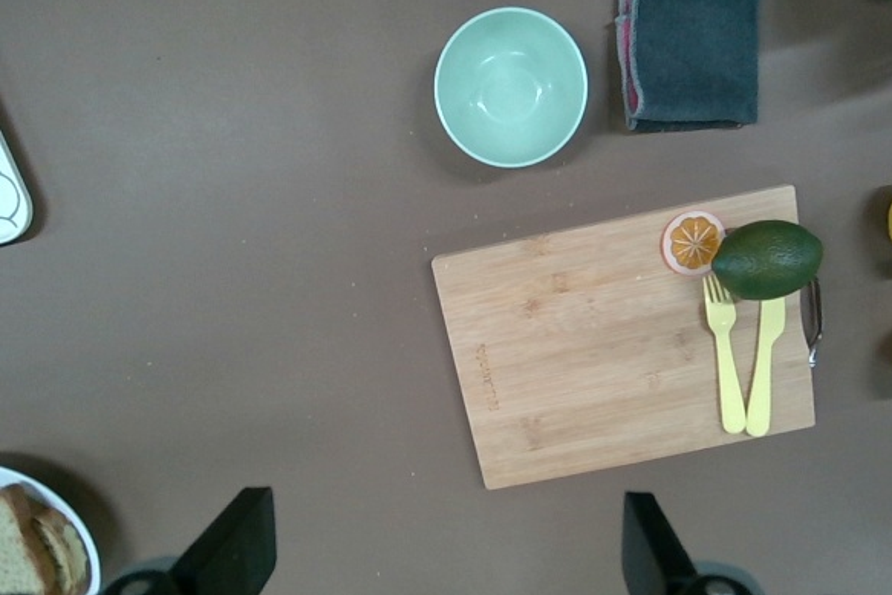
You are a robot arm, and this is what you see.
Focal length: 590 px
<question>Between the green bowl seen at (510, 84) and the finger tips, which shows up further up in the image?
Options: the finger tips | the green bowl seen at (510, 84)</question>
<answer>the green bowl seen at (510, 84)</answer>
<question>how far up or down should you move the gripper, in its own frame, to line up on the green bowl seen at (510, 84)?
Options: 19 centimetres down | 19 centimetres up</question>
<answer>19 centimetres up</answer>
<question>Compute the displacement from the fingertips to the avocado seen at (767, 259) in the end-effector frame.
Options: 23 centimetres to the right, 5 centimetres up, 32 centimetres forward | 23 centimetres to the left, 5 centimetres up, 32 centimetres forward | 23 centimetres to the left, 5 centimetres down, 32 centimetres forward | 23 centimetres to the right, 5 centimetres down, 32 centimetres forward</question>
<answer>23 centimetres to the right, 5 centimetres up, 32 centimetres forward</answer>
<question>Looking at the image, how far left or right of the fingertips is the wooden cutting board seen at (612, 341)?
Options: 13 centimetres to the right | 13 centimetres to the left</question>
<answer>13 centimetres to the right</answer>
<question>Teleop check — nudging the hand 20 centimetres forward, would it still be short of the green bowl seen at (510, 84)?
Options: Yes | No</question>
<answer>Yes</answer>
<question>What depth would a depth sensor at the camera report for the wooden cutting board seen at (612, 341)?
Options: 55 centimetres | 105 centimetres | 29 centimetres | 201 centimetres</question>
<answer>55 centimetres</answer>
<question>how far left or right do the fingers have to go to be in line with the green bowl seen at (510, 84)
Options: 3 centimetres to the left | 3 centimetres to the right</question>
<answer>3 centimetres to the right</answer>
